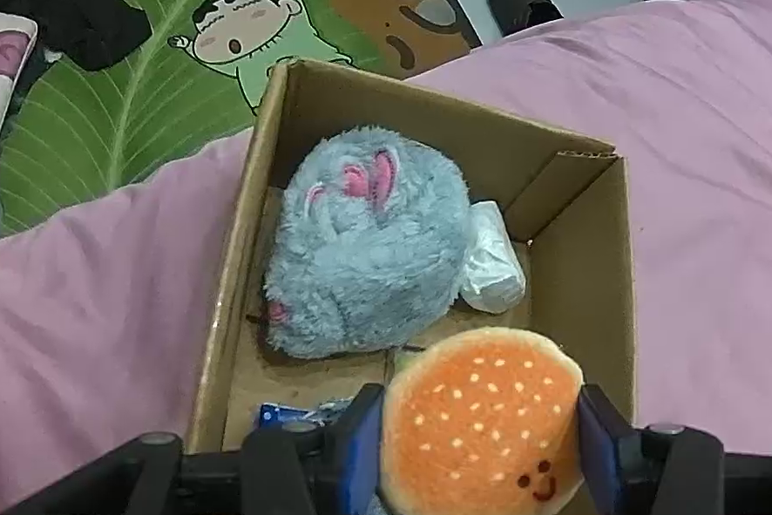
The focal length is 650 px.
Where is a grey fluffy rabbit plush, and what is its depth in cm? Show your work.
Position in the image: (371, 243)
Endpoints: (348, 351), (395, 134)
Apparent size = sqrt((395 - 348)^2 + (351 - 134)^2) = 222 px
Real size ≈ 9.1 cm
Distance = focal length * real size / apparent size = 650 * 9.1 / 222 = 26.6 cm
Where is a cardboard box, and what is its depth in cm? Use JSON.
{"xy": [556, 185], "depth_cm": 29.9}
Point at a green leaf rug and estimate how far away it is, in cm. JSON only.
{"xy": [91, 133], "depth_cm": 74.0}
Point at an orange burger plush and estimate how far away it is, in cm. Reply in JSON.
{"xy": [478, 452], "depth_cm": 12.4}
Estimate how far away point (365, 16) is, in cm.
101.7
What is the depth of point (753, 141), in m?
0.459
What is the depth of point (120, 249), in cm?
26.1
